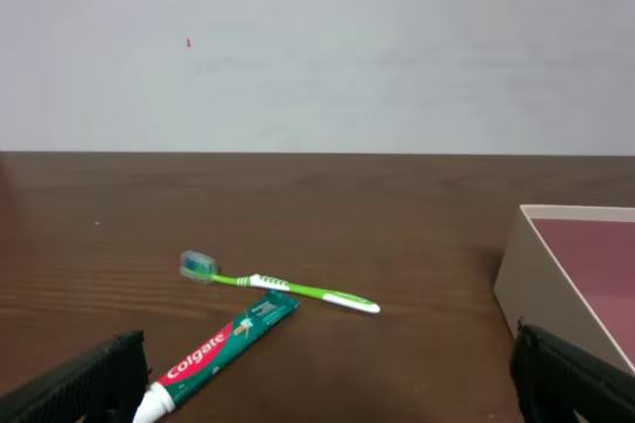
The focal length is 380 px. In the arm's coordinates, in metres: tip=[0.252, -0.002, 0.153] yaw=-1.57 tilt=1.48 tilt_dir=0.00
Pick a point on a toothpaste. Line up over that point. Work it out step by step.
Toothpaste: at (225, 346)
Spot straight below the gripper: below the picture
Error right in the picture: about -0.067 m
Error up in the picture: about 0.123 m
Picture right, in the arm's axes = (cos(yaw), sin(yaw)) = (cos(-1.57), sin(-1.57)) = (0.001, -1.000)
Picture up, in the arm's axes = (-sin(yaw), cos(yaw)) = (1.000, 0.001)
Move = error right * picture right + error up * picture up = -0.067 * (0.001, -1.000) + 0.123 * (1.000, 0.001) = (0.123, 0.067) m
New position = tip + move = (0.252, -0.002) + (0.123, 0.067) = (0.375, 0.065) m
Distance to move = sqrt(0.123^2 + 0.067^2) = 0.140 m
Already lined up (within 0.02 m)? 0.140 >= 0.02, so no
